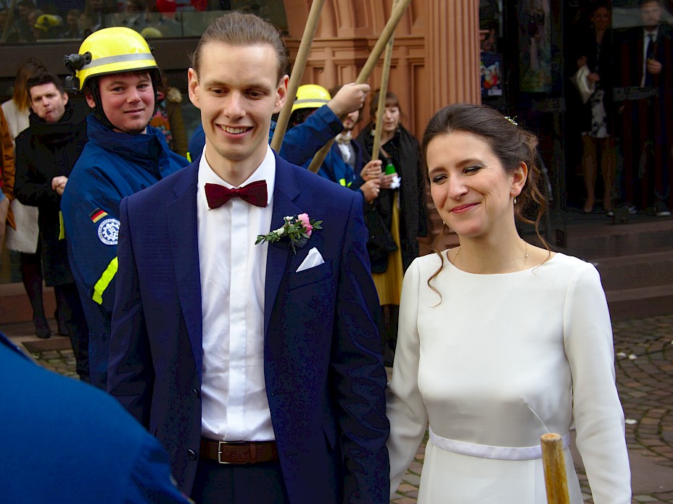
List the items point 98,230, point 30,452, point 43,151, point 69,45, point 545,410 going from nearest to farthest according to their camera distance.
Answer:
1. point 30,452
2. point 545,410
3. point 98,230
4. point 43,151
5. point 69,45

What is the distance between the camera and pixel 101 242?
10.9ft

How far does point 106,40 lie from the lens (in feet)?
12.6

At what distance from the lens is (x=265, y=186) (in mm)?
2567

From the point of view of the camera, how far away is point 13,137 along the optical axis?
24.0 ft

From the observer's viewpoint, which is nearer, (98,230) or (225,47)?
(225,47)

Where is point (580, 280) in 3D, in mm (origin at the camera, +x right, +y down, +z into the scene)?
(613, 72, 2482)

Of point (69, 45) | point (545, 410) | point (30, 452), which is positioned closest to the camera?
point (30, 452)

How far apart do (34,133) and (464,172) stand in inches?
173

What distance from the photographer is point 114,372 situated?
2531 millimetres

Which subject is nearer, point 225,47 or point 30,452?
point 30,452

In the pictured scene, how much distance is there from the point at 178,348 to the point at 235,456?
0.30 metres

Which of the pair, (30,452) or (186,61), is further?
(186,61)

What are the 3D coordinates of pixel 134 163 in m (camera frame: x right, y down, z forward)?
(-0.76, -0.33, 3.69)

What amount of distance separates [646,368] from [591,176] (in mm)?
4226

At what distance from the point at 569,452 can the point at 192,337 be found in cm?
104

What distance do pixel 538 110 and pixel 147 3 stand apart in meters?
4.40

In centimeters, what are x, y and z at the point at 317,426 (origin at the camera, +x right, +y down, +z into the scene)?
(-5, 44, 249)

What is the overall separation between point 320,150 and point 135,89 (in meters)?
0.77

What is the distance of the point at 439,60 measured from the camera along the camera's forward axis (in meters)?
8.46

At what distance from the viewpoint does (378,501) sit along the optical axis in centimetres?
249

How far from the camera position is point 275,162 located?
2.69 metres

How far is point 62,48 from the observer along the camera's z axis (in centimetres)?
857
